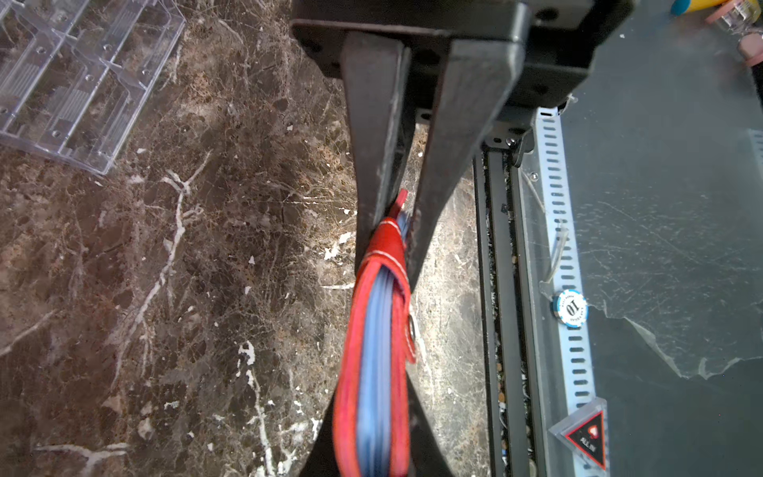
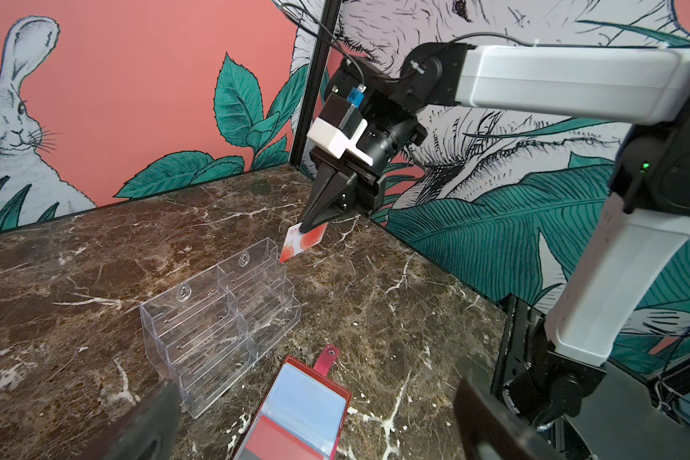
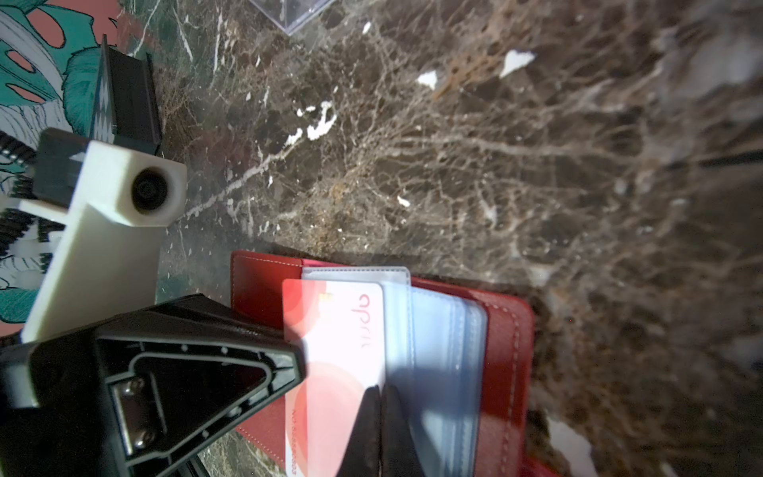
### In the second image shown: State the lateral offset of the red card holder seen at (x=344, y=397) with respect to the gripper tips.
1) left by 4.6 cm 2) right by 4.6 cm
2)

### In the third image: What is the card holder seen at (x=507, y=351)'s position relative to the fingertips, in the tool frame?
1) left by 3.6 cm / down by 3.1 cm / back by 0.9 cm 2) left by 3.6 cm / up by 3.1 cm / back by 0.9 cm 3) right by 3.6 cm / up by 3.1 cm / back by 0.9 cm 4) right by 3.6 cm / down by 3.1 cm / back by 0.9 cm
3)

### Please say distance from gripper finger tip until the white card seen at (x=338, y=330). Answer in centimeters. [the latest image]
2.8 cm

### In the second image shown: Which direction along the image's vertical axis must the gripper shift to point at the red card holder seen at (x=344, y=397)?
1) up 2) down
2)

